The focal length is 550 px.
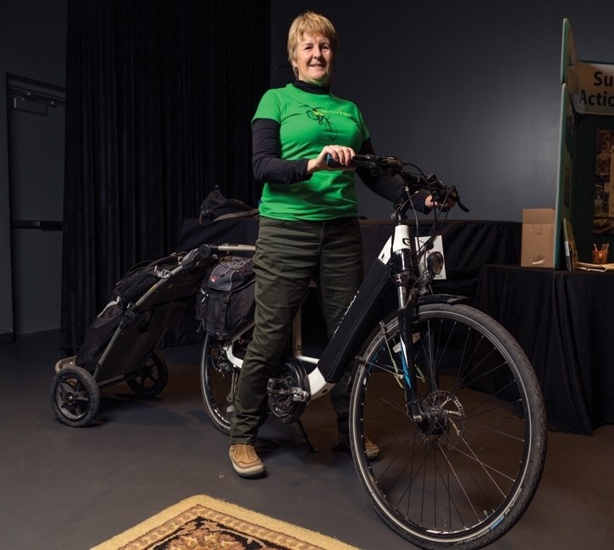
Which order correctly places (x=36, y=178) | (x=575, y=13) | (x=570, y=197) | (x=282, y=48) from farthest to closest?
(x=282, y=48) > (x=36, y=178) > (x=575, y=13) > (x=570, y=197)

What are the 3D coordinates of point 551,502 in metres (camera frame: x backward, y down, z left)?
(-1.67, 0.69, -0.74)

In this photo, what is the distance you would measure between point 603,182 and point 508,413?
4.73 ft

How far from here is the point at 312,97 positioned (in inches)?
67.9

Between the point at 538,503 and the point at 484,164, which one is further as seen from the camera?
the point at 484,164

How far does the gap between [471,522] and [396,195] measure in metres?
1.00

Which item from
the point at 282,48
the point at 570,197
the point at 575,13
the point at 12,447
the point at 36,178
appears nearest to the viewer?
the point at 12,447

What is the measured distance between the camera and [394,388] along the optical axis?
9.30 feet

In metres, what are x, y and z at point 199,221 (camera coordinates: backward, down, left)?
(-3.49, -0.34, 0.68)

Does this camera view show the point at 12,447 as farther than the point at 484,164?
No

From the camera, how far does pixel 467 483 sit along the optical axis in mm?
1777

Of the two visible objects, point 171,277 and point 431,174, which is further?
point 171,277

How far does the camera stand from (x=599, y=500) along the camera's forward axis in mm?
1680

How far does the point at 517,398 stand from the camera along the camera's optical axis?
255 cm

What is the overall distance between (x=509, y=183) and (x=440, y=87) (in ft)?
3.11

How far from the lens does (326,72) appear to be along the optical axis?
1719mm

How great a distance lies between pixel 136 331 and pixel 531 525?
1645 mm

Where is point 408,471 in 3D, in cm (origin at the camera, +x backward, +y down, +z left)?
(-186, 66, -34)

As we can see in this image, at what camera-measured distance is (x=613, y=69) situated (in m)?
2.89

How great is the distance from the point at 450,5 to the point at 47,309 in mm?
3994

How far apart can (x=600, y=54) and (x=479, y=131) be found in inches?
35.5

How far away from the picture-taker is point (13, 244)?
4281 mm

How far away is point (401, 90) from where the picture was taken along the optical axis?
14.9 ft
